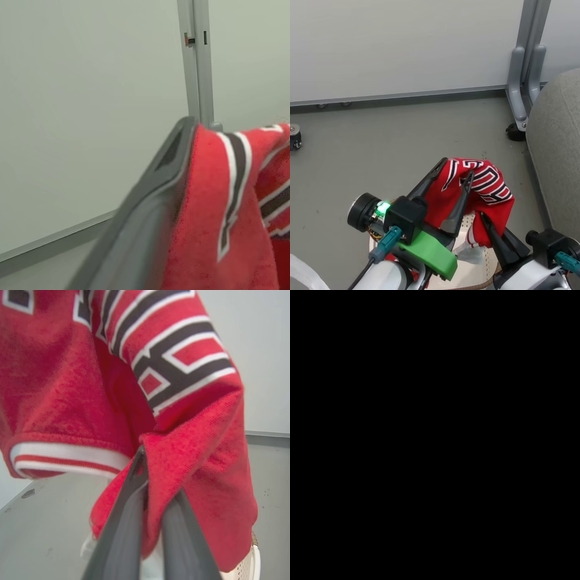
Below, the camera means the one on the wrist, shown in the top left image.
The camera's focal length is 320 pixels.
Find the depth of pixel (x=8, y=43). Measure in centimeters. about 66.9 cm
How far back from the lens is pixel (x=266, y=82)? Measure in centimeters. about 90.9 cm
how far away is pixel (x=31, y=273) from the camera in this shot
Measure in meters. about 0.876 m
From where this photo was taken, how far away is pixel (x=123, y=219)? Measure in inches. about 3.1 in
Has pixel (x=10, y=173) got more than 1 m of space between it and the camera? nope
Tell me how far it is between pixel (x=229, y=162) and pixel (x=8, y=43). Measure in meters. about 0.665 m
